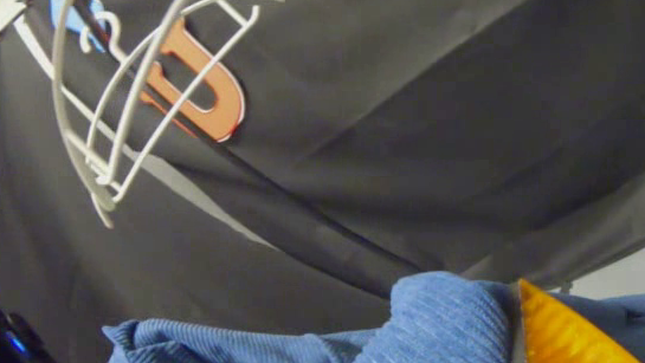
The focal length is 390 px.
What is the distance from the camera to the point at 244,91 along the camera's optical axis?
76.8 cm

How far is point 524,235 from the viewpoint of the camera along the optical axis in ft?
3.357

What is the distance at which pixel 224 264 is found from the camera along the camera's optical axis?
3.189 ft

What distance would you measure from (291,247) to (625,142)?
0.975 meters

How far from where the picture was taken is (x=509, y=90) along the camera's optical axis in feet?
2.016

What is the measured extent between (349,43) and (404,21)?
0.106m

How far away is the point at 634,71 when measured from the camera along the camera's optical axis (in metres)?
0.509

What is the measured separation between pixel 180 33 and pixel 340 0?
0.360 meters

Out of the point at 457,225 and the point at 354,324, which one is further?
the point at 354,324

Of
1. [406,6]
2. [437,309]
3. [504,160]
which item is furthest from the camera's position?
[504,160]

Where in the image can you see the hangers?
(140, 58)

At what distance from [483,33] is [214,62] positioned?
42.5 centimetres

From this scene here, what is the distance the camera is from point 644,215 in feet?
2.614

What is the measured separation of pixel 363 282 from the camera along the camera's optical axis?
1084 millimetres

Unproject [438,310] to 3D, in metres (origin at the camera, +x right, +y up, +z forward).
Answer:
(0.033, -0.048, 0.113)

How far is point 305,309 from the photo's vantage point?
3.601ft

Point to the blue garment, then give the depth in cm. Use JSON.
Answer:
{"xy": [434, 324], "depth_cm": 10.7}

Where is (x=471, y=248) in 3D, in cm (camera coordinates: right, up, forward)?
(43.3, -23.8, 106.5)

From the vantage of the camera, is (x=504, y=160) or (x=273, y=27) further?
(x=504, y=160)
